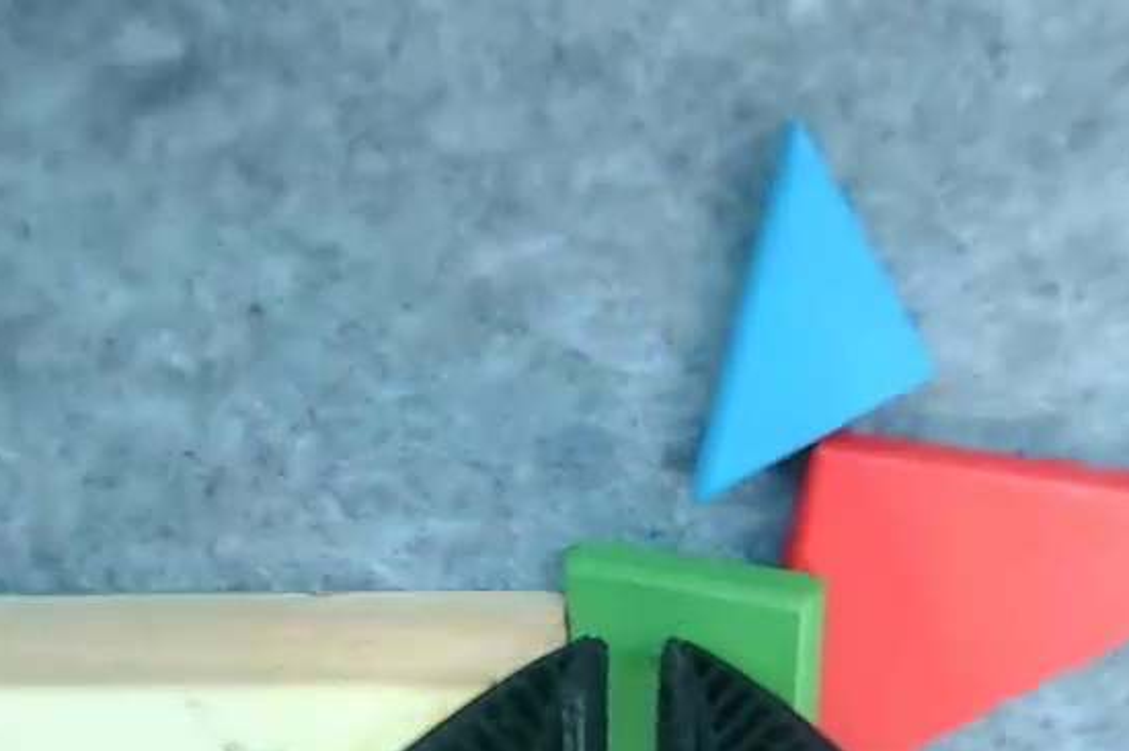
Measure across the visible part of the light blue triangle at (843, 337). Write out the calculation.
Physical size ≈ 2.4 cm
Endpoints: (738, 308), (930, 361)
Size in the image = √((930 − 738)² + (361 − 308)²) = 199 px
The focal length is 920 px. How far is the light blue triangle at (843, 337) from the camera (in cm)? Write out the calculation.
Distance from the camera = focal length × physical size / size in the image = 920 × 2.4 / 199 = 11.1 cm
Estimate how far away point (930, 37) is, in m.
0.10
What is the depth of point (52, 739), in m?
0.14
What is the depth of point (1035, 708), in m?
0.14
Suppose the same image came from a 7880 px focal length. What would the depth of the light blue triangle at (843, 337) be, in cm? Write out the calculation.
Distance from the camera = focal length × physical size / size in the image = 7880 × 2.4 / 199 = 95.0 cm
